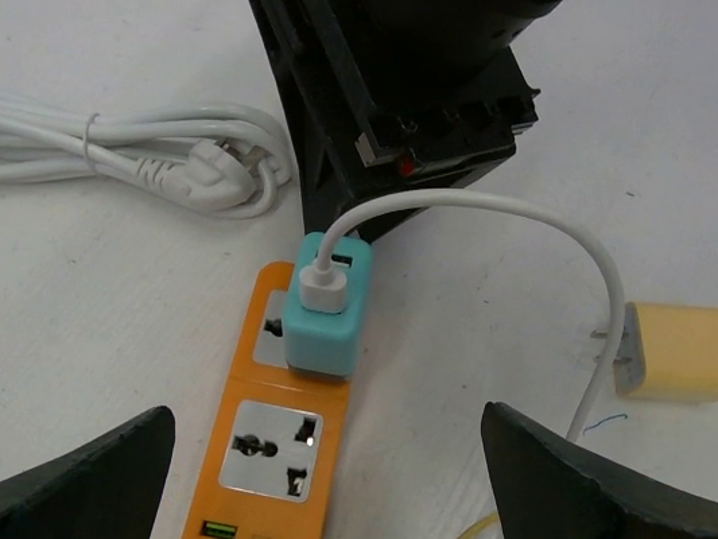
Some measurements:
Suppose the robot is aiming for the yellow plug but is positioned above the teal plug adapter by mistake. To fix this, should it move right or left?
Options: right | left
right
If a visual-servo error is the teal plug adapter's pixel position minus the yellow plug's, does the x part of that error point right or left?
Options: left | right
left
